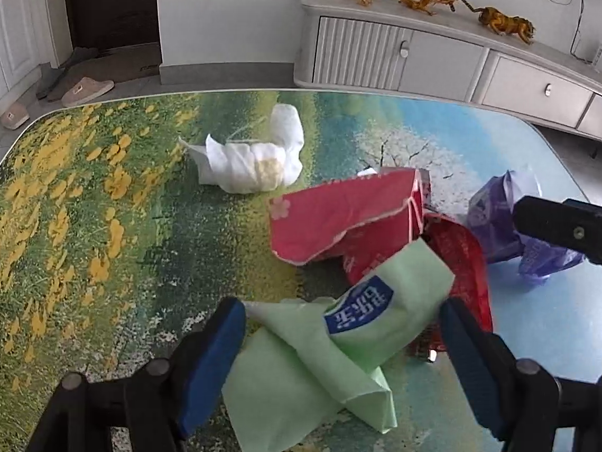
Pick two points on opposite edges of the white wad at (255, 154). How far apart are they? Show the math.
True span ≈ 7.0 cm
Edge pixels: (197, 175), (304, 137)
Apparent span = √((304 - 197)² + (175 - 137)²) = 114 px
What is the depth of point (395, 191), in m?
0.13
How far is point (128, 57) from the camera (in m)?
1.36
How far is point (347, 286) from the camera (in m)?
0.16
